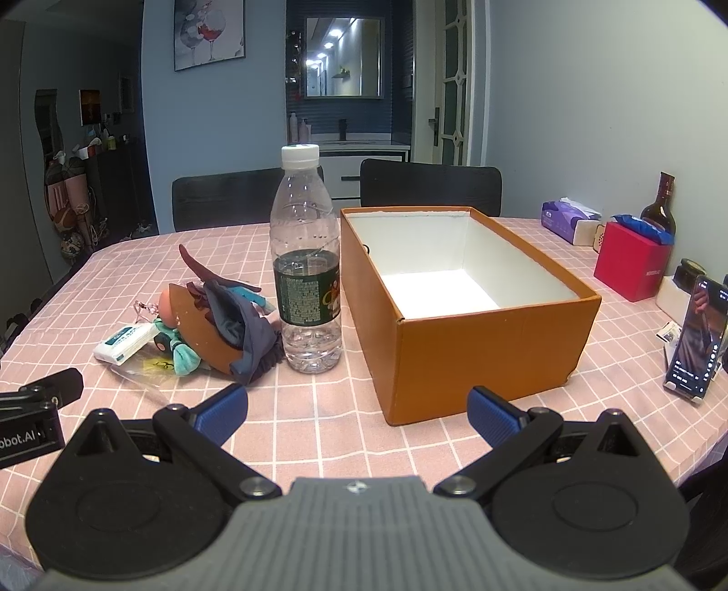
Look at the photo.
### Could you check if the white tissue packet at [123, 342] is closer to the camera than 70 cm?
Yes.

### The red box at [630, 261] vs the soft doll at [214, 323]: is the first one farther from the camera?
Yes.

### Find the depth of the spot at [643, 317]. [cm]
45.4

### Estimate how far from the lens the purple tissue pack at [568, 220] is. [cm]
73.5

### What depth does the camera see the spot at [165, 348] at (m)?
0.357

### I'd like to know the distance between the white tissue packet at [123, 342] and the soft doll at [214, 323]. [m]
0.118

